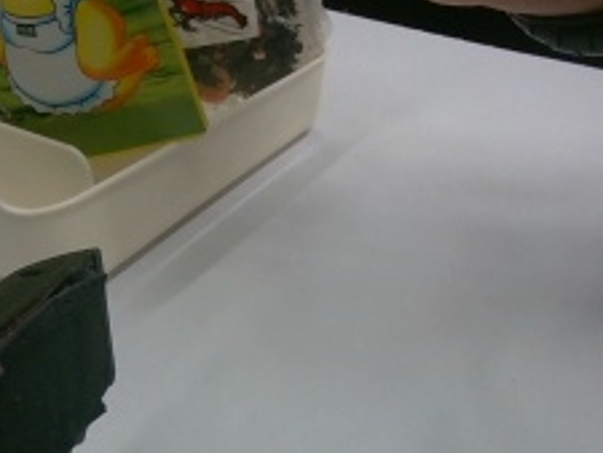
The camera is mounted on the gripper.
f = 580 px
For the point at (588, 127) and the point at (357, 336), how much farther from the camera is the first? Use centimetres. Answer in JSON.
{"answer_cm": 16.2}
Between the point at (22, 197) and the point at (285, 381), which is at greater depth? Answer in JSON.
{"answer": "point at (22, 197)"}
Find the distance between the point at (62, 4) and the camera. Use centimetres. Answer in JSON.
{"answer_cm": 23.4}
